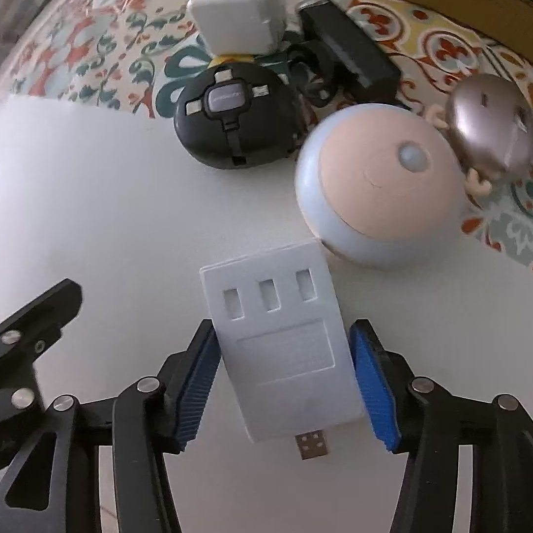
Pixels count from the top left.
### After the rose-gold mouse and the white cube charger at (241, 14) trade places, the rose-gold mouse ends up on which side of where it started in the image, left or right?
Left

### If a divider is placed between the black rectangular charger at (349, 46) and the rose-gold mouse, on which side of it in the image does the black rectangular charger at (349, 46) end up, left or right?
Left

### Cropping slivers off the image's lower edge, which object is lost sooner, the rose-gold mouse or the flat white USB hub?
The flat white USB hub

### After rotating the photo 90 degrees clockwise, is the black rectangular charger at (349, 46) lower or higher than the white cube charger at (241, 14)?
Lower

